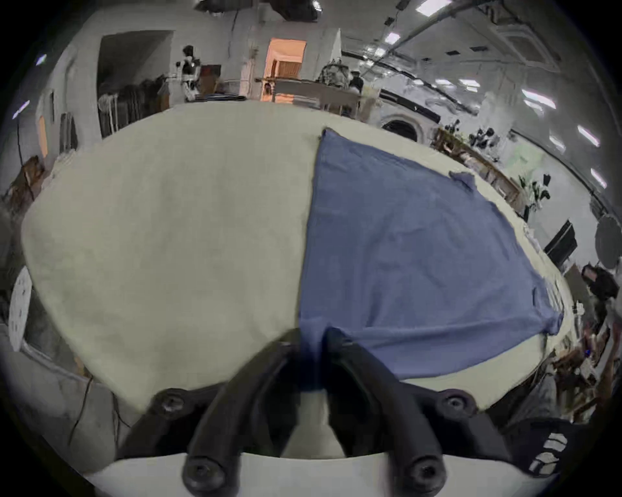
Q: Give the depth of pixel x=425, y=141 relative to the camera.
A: 122 centimetres
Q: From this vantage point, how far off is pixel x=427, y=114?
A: 104 centimetres
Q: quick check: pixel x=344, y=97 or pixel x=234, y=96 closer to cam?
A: pixel x=234, y=96
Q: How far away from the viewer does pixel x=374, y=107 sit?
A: 111 centimetres
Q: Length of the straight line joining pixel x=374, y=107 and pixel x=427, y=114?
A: 45 centimetres
